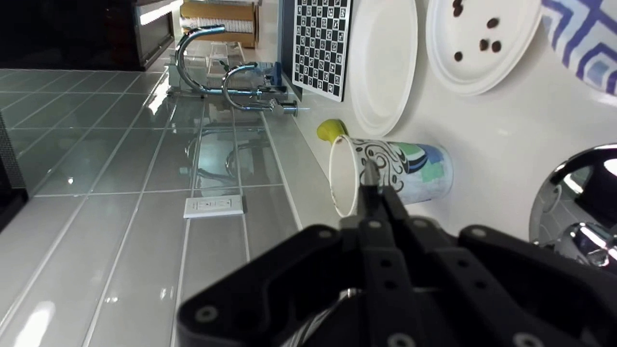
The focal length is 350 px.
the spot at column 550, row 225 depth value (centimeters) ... 24.7
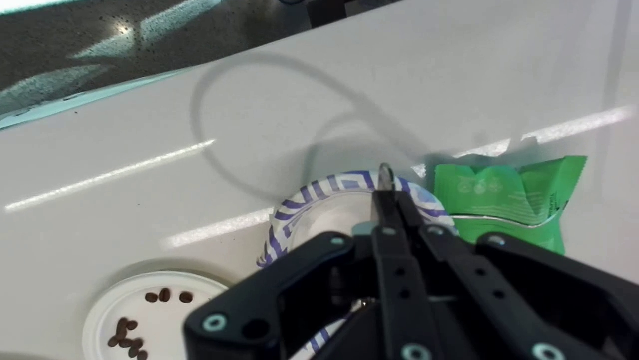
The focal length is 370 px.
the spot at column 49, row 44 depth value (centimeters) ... 104.0
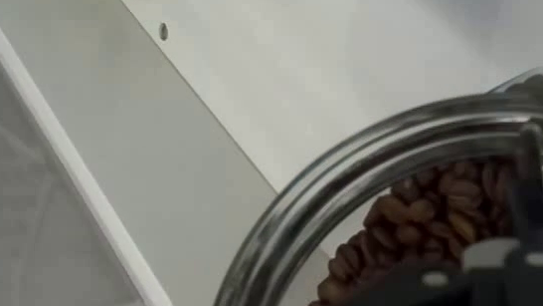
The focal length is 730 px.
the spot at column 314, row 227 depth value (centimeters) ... 19.8
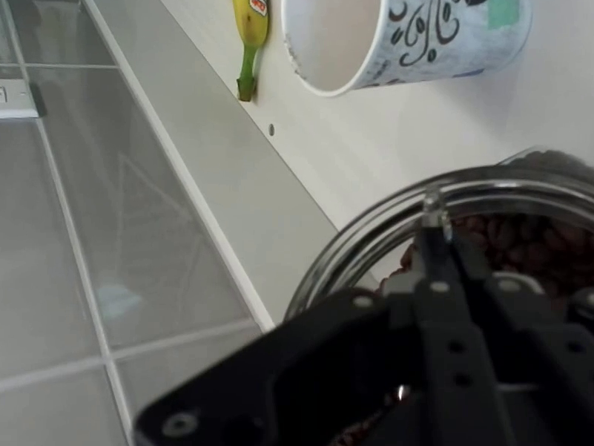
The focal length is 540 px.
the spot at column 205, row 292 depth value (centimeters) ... 40.9
